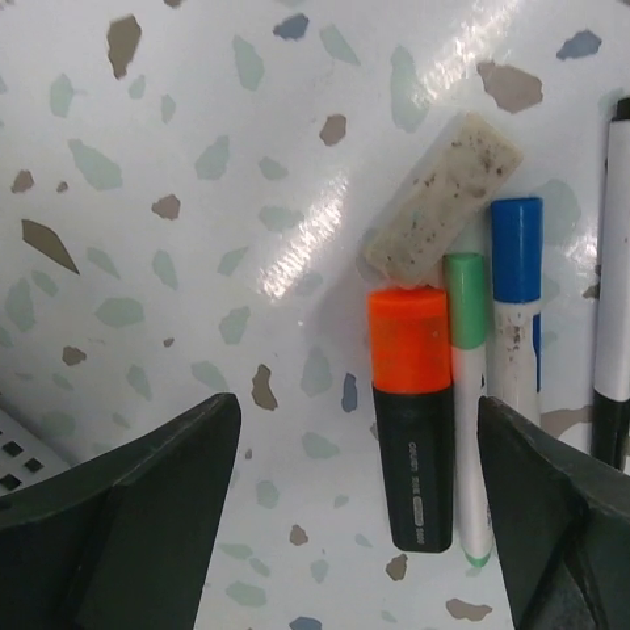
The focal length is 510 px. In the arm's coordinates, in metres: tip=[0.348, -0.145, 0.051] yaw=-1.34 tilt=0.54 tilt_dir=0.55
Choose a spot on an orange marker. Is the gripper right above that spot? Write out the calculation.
Orange marker: pixel (410, 322)
Where the gripper would land: (373, 368)
Offset right in the picture ≈ 0.011 m
Offset up in the picture ≈ 0.018 m
Picture right, in the arm's axes = (cos(yaw), sin(yaw)) = (cos(-1.34), sin(-1.34)) = (0.229, -0.973)
Picture up, in the arm's axes = (-sin(yaw), cos(yaw)) = (0.973, 0.229)
Move = offset right · picture right + offset up · picture up = 0.011 · (0.229, -0.973) + 0.018 · (0.973, 0.229) = (0.020, -0.007) m
New position = tip + move = (0.348, -0.145) + (0.020, -0.007) = (0.368, -0.152) m
Distance to move = √(0.020² + (-0.007)²) = 0.021 m
Lined up (within 0.02 m)? 0.021 ≥ 0.02, so no
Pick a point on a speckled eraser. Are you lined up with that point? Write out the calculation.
Speckled eraser: pixel (477, 163)
Where the gripper would land: (373, 368)
Offset right in the picture ≈ 0.030 m
Offset up in the picture ≈ 0.066 m
Picture right, in the arm's axes = (cos(yaw), sin(yaw)) = (cos(-1.34), sin(-1.34)) = (0.229, -0.973)
Picture up, in the arm's axes = (-sin(yaw), cos(yaw)) = (0.973, 0.229)
Move = offset right · picture right + offset up · picture up = 0.030 · (0.229, -0.973) + 0.066 · (0.973, 0.229) = (0.071, -0.014) m
New position = tip + move = (0.348, -0.145) + (0.071, -0.014) = (0.419, -0.159) m
Distance to move = √(0.071² + (-0.014)²) = 0.072 m
Lined up (within 0.02 m)? 0.072 ≥ 0.02, so no
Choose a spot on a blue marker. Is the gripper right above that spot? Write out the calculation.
Blue marker: pixel (515, 217)
Where the gripper would land: (373, 368)
Offset right in the picture ≈ 0.042 m
Offset up in the picture ≈ 0.051 m
Picture right, in the arm's axes = (cos(yaw), sin(yaw)) = (cos(-1.34), sin(-1.34)) = (0.229, -0.973)
Picture up, in the arm's axes = (-sin(yaw), cos(yaw)) = (0.973, 0.229)
Move = offset right · picture right + offset up · picture up = 0.042 · (0.229, -0.973) + 0.051 · (0.973, 0.229) = (0.059, -0.029) m
New position = tip + move = (0.348, -0.145) + (0.059, -0.029) = (0.407, -0.174) m
Distance to move = √(0.059² + (-0.029)²) = 0.066 m
Lined up (within 0.02 m)? 0.066 ≥ 0.02, so no
